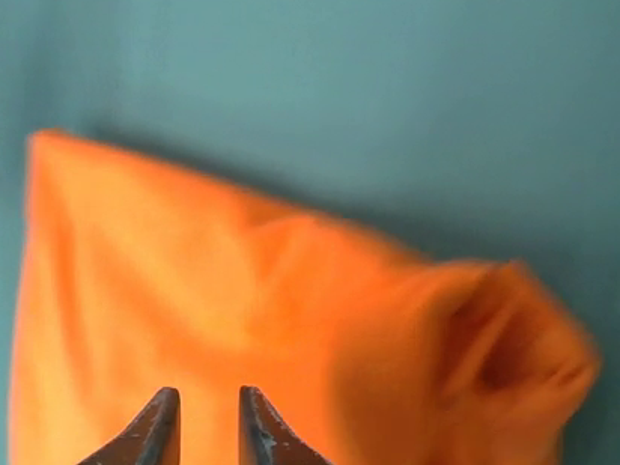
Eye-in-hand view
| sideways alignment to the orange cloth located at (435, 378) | 5.0 cm to the right |
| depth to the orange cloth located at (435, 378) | 12.8 cm |
